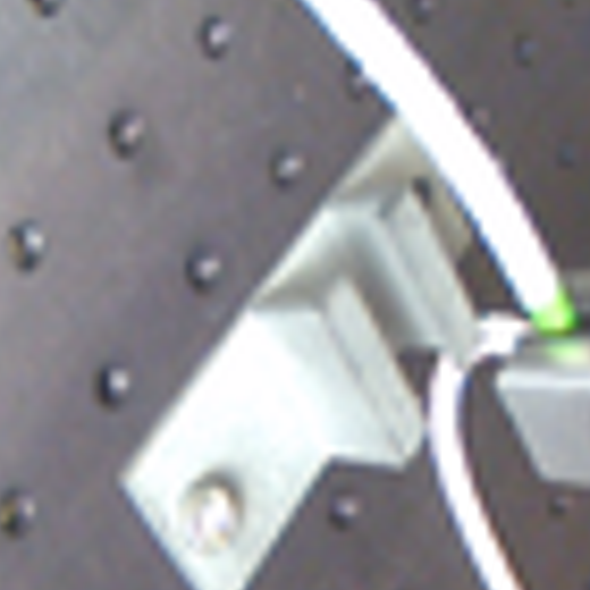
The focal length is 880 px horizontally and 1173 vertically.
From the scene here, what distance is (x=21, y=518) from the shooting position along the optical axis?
150mm

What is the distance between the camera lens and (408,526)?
7.59 inches

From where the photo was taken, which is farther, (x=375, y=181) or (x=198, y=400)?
(x=375, y=181)

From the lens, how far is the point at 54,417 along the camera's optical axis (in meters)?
0.151

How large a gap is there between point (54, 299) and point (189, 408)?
1.16 inches

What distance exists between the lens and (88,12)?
0.157 m

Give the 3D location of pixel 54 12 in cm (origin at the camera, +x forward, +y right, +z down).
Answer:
(15.6, -4.4, -3.9)

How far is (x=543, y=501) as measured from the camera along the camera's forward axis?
0.705 ft

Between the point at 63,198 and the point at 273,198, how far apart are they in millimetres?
44

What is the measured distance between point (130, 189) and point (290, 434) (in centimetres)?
4.8

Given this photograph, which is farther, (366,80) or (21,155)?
(366,80)

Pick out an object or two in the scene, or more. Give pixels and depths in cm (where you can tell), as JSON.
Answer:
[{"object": "fixture", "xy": [324, 349], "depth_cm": 15.6}, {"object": "black perforated board", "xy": [12, 214], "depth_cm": 14.8}, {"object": "white cable", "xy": [375, 21]}]

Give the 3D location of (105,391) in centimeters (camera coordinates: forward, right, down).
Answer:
(15.9, -3.5, 1.3)

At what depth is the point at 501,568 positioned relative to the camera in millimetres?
195

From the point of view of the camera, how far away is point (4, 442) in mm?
146

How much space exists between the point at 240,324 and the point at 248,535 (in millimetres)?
31

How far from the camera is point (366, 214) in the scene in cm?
16.6
